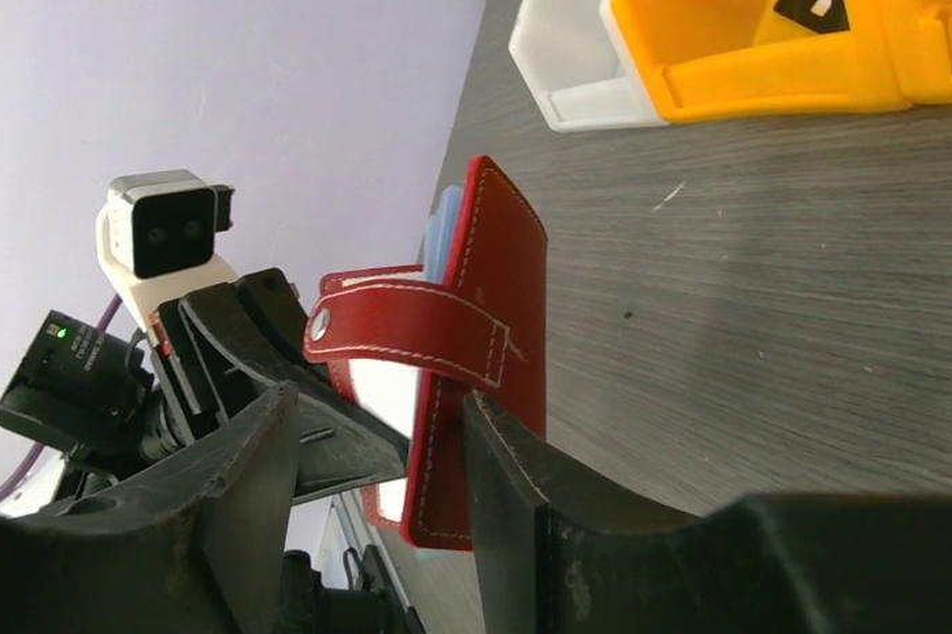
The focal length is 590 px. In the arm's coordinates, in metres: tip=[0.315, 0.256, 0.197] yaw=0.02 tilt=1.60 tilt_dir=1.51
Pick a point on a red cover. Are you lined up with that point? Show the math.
Red cover: at (462, 327)
Where the gripper would land, going straight down: (880, 521)
Gap right in the image ≈ 0.011 m (measured in the arm's xy plane; from this camera angle, the point appears left of the landing spot)
Gap up in the image ≈ 0.022 m
Image right, in the arm's axes = (cos(yaw), sin(yaw)) = (cos(0.02), sin(0.02)) = (1.000, 0.020)
Image up, in the arm's axes = (-sin(yaw), cos(yaw)) = (-0.020, 1.000)
Move = gap right × image right + gap up × image up = 0.011 × (1.000, 0.020) + 0.022 × (-0.020, 1.000) = (0.011, 0.022) m
New position = tip + move = (0.315, 0.256) + (0.011, 0.022) = (0.326, 0.278) m
Distance to move = √(0.011² + 0.022²) = 0.025 m
Lined up (within 0.02 m)? 0.025 ≥ 0.02, so no
